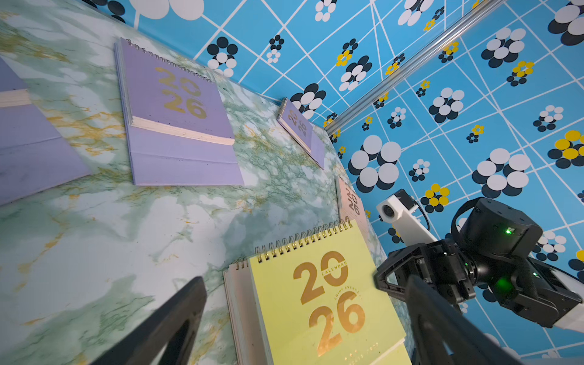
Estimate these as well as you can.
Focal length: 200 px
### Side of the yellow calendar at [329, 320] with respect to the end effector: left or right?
From what I can see, right.

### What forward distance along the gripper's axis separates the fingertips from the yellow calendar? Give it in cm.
Roughly 6.7 centimeters.

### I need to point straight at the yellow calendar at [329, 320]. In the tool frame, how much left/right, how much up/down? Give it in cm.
Move the gripper 3.0 centimeters right and 14.6 centimeters down.

